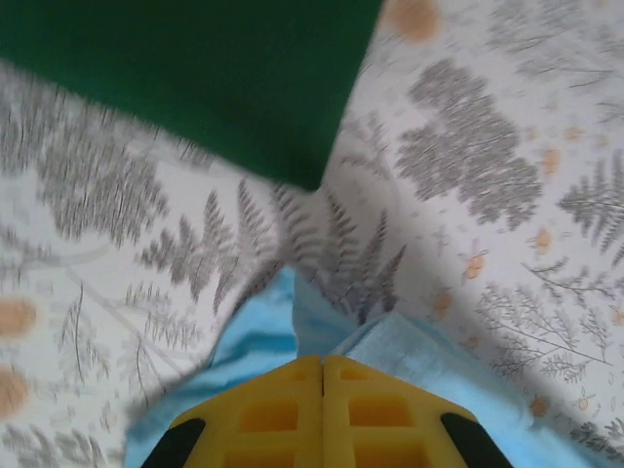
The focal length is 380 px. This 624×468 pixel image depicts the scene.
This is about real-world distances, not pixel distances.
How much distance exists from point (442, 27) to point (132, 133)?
0.642 feet

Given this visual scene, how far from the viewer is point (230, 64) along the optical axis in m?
0.165

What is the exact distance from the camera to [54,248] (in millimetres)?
189

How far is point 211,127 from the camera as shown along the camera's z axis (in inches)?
6.90

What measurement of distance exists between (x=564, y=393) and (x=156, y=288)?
1.045 ft

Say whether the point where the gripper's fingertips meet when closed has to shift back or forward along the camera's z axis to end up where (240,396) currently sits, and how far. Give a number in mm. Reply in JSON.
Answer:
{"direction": "back", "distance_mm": 23}

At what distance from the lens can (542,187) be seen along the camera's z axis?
0.899 feet

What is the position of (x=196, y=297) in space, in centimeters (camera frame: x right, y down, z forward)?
(-6.6, 3.5, 21.2)

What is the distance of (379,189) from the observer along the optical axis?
237 millimetres

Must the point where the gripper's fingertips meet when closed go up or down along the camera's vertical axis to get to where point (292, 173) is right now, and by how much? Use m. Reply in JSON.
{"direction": "up", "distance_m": 0.065}

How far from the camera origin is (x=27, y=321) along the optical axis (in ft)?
0.620

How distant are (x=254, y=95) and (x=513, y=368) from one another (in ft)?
0.873

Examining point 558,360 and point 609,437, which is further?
point 609,437

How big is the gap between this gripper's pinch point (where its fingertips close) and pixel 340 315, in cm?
14.3

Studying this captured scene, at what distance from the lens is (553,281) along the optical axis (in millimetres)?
287

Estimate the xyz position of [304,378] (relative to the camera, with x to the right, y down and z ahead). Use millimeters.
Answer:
(-2, 30, 78)

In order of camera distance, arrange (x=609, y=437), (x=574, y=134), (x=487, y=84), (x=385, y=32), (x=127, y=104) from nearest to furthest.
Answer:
(x=127, y=104) → (x=385, y=32) → (x=487, y=84) → (x=574, y=134) → (x=609, y=437)

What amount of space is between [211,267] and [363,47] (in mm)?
140

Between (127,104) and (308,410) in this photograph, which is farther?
(127,104)

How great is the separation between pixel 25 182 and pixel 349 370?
0.614 ft

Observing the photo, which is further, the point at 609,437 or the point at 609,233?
the point at 609,437

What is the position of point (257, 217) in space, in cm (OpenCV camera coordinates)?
(-3.3, -1.0, 21.7)

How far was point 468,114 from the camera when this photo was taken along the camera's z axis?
0.249 meters

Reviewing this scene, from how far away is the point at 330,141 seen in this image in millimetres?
192

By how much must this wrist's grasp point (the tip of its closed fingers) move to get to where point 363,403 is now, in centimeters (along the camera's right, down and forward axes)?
(0.7, -0.3, -2.3)

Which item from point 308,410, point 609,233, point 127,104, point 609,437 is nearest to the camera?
point 308,410

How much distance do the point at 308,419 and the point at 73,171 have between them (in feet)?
0.603
